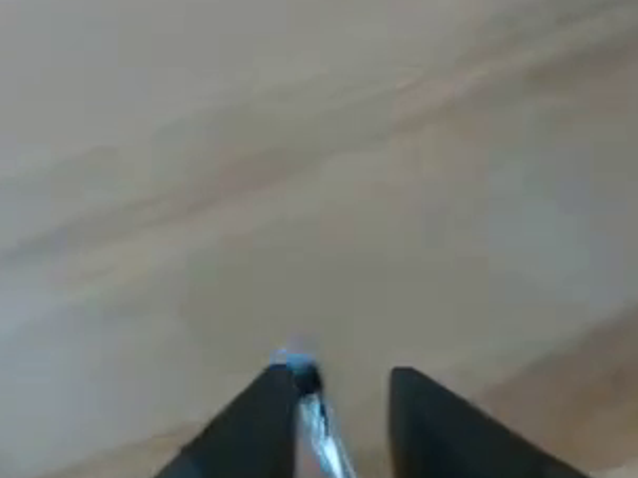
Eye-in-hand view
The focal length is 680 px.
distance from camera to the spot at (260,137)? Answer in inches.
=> ~7.2 in
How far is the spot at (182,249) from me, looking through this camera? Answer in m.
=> ~0.181 m
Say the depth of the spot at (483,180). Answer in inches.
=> ~7.4 in
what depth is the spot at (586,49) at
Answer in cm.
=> ~19.1 cm
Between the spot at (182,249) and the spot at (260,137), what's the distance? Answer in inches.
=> ~1.4 in
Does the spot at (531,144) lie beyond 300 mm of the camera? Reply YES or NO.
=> NO
